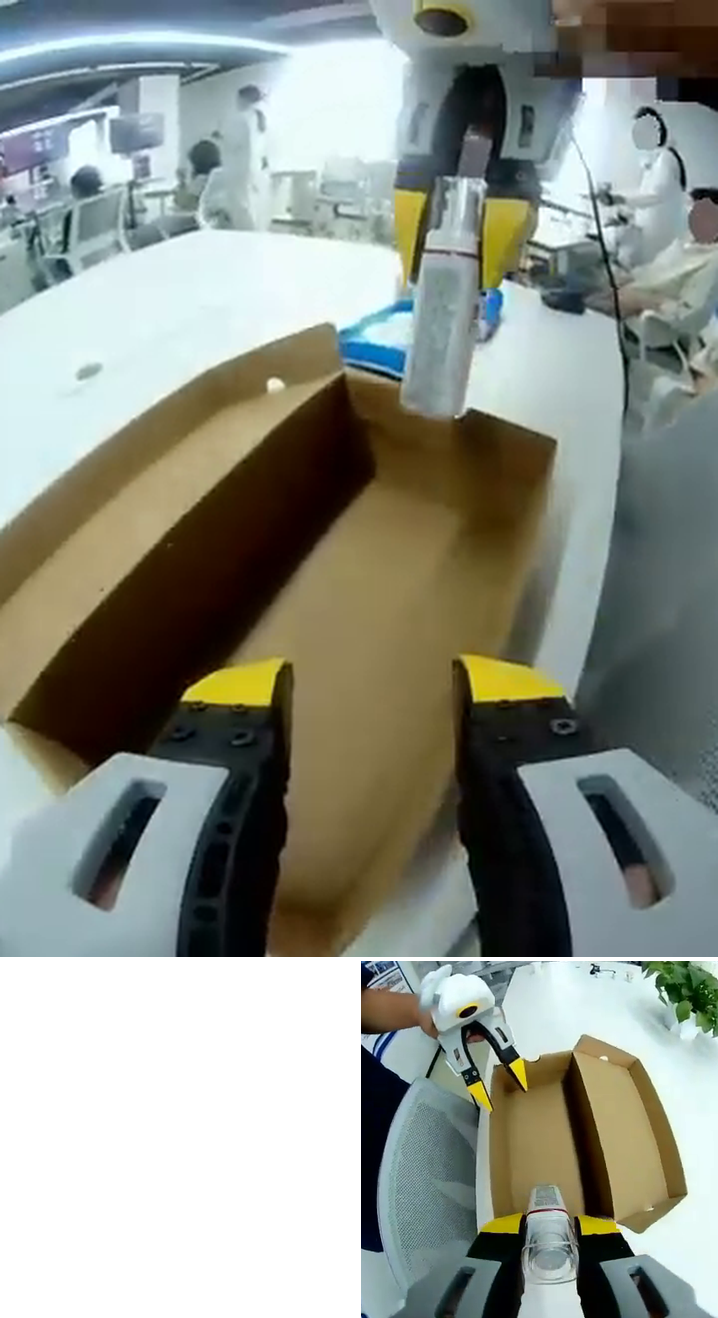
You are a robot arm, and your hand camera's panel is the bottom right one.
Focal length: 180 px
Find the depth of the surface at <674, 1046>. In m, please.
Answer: 0.380 m
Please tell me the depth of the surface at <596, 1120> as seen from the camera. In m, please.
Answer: 0.241 m
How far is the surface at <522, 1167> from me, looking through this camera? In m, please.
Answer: 0.320 m
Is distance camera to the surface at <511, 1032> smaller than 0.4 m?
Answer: yep
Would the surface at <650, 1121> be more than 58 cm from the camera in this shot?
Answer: nope
